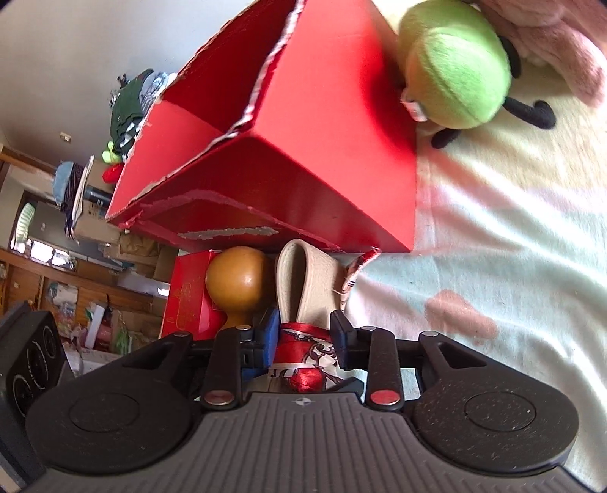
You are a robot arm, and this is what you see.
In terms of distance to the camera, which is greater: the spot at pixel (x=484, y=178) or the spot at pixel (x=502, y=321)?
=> The spot at pixel (x=484, y=178)
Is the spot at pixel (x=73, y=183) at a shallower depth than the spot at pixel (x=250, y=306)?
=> No
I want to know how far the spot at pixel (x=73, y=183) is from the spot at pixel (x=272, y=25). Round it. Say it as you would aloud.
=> One hundred thirty-three centimetres
